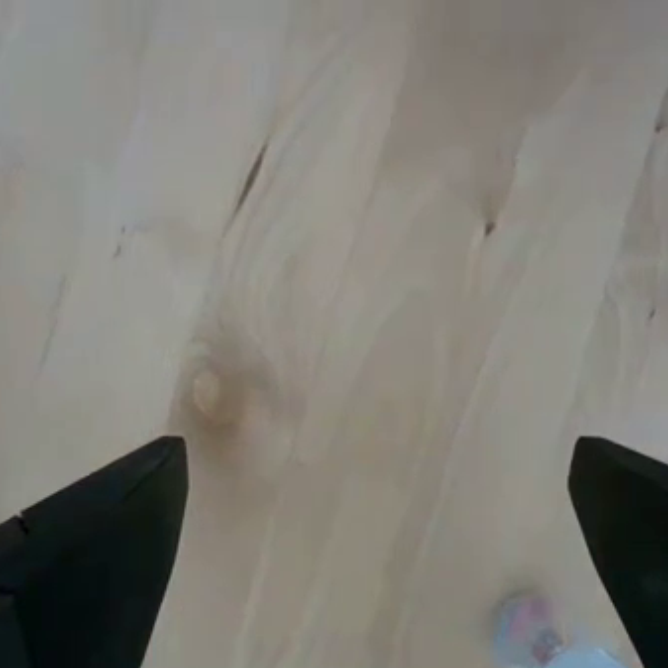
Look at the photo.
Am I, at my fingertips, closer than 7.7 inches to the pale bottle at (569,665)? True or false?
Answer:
true
